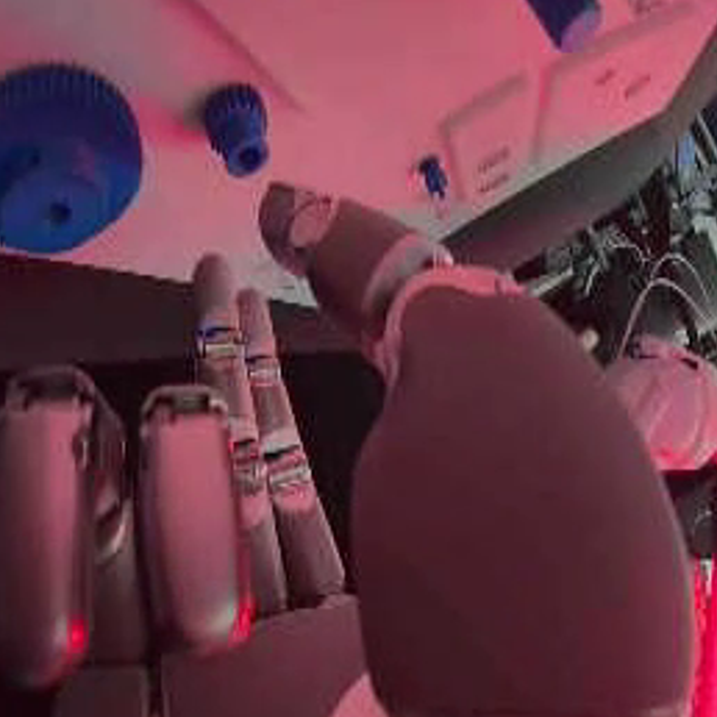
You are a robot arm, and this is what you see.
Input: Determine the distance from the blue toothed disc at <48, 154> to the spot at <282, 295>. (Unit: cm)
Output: About 22.8 cm.
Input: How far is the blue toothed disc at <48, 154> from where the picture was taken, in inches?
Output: Close to 3.0 in.
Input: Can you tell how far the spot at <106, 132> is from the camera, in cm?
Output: Close to 8.8 cm.
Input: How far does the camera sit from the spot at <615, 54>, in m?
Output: 0.161 m, roughly.
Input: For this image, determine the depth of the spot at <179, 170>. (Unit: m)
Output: Estimated at 0.136 m.
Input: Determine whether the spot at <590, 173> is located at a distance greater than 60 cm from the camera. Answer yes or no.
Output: no
